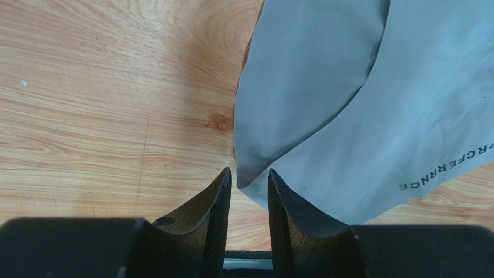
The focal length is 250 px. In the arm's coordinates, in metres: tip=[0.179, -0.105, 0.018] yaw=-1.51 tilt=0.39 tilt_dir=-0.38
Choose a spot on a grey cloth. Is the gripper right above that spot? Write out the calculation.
Grey cloth: at (364, 110)
Where the gripper would land: (246, 161)
Error right in the image ≈ 0.074 m
Error up in the image ≈ 0.031 m
Image right, in the arm's axes = (cos(yaw), sin(yaw)) = (cos(-1.51), sin(-1.51)) = (0.061, -0.998)
Image up, in the arm's axes = (-sin(yaw), cos(yaw)) = (0.998, 0.061)
Move = error right × image right + error up × image up = 0.074 × (0.061, -0.998) + 0.031 × (0.998, 0.061) = (0.035, -0.072) m
New position = tip + move = (0.179, -0.105) + (0.035, -0.072) = (0.214, -0.177) m
Distance to move = √(0.035² + (-0.072)²) = 0.080 m
Lined up (within 0.02 m)? 0.080 ≥ 0.02, so no
